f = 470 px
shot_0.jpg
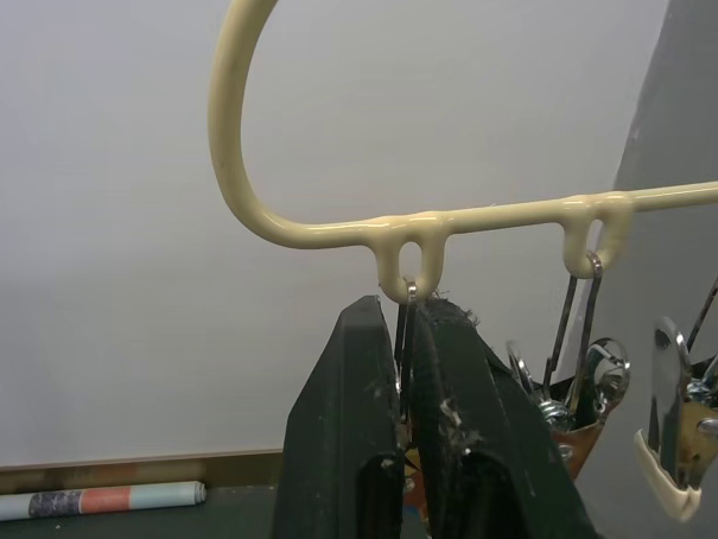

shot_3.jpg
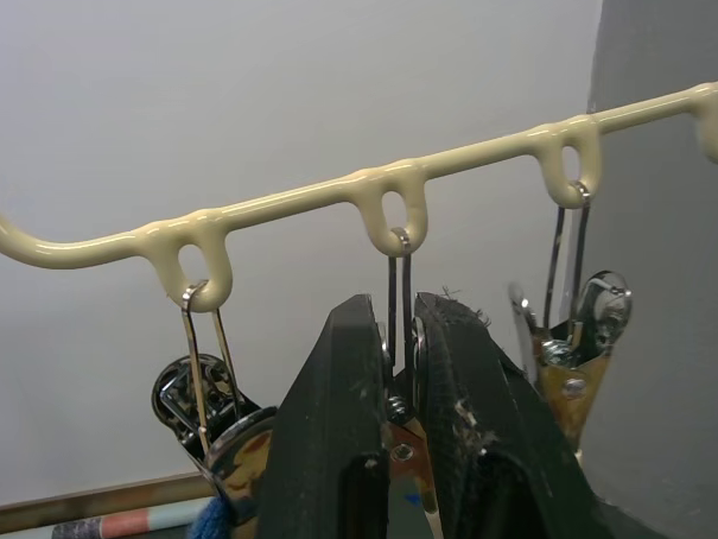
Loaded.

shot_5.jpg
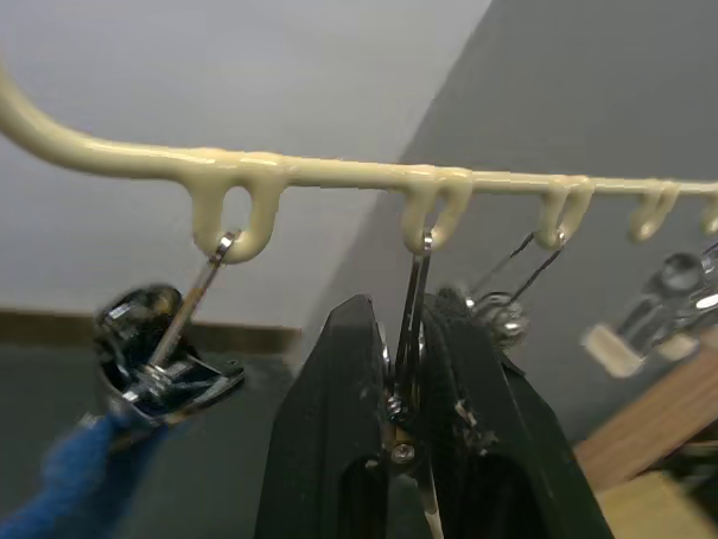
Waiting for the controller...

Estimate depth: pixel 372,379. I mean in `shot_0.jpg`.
Pixel 372,379 sits about 2.8in away.
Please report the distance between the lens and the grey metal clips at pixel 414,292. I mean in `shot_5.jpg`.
It's roughly 3.6in from the lens.
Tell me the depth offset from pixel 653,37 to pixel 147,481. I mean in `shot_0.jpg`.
Something like 8.7in.
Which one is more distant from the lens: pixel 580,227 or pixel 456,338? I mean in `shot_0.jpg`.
Pixel 580,227 sits farther back.
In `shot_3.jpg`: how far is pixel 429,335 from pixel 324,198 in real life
Roughly 1.7in in a straight line.
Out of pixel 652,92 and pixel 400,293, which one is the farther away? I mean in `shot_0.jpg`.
Pixel 652,92, by depth.
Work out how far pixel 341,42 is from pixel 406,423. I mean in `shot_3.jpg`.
My estimate is 30.3in.
